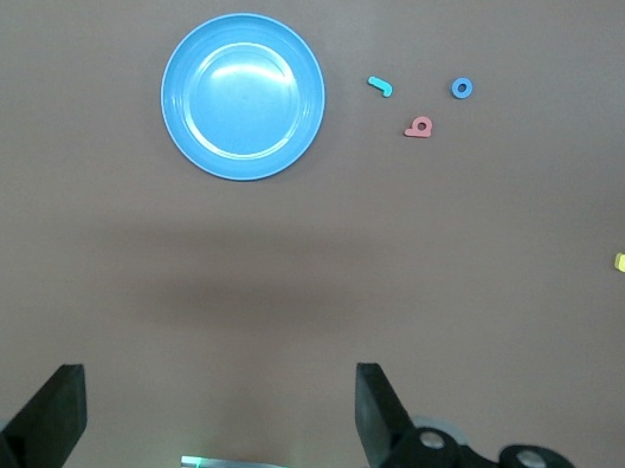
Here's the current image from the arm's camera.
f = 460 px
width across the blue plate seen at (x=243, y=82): 19.7cm.
